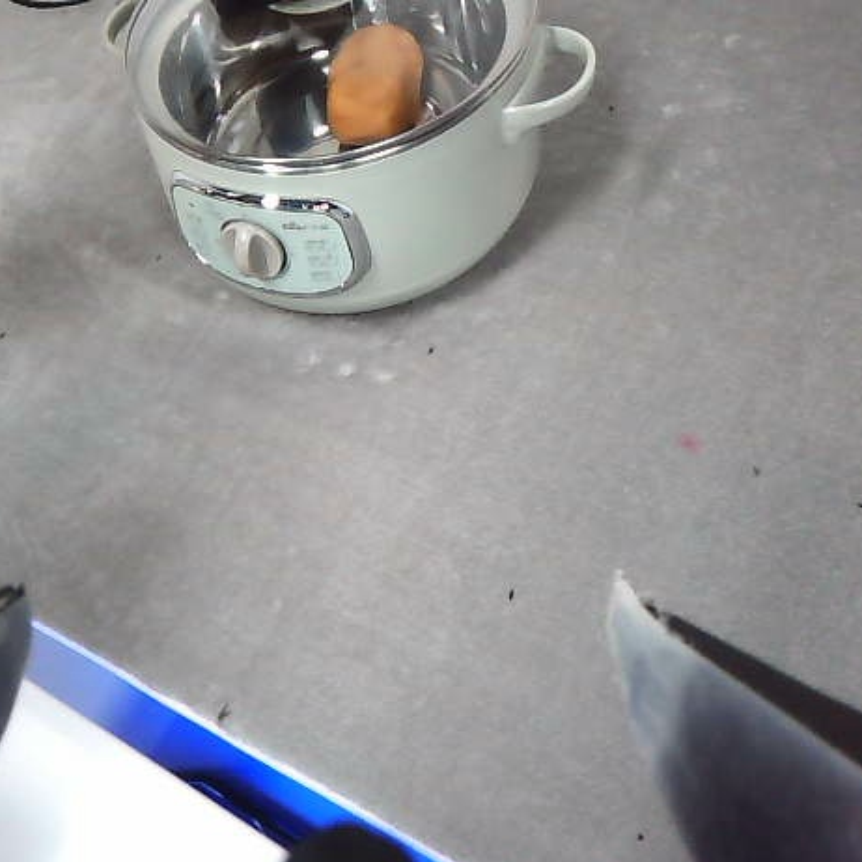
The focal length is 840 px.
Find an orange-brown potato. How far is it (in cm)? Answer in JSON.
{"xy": [377, 84], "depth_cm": 50.8}
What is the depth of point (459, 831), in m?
0.39
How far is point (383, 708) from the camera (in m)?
0.42
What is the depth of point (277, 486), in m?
0.49
